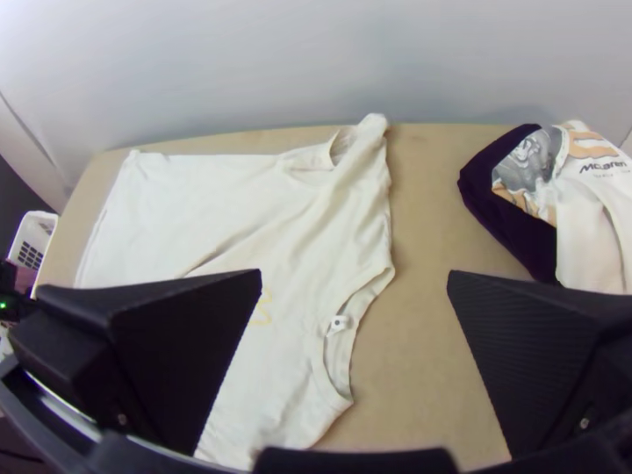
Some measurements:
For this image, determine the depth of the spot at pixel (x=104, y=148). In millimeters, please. The camera is 705mm from the spot at pixel (x=104, y=148).
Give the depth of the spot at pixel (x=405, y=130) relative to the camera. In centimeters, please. That's 47.4cm.
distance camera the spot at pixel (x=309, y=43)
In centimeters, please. Maybe 42.1cm.
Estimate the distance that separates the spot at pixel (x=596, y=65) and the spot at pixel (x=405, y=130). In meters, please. Roughly 0.425m.
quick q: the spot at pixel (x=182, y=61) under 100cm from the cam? Yes
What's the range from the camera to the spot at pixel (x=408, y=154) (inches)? 17.6in or so.
